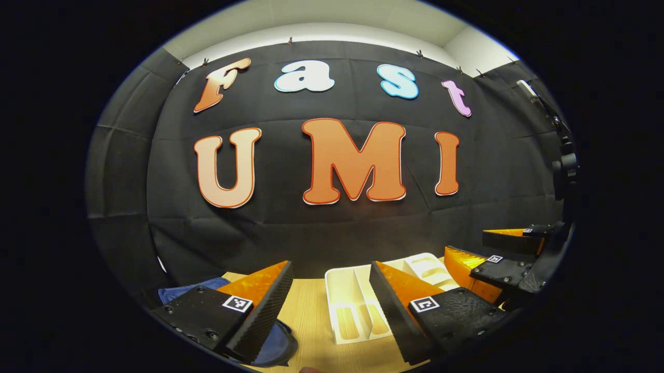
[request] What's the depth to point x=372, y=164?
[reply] around 54.3 cm
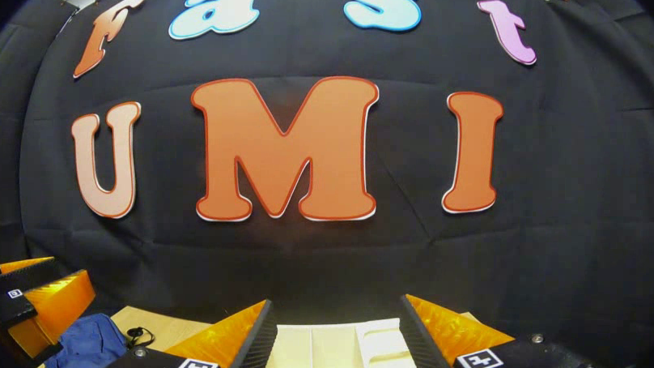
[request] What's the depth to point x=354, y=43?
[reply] around 45.1 cm
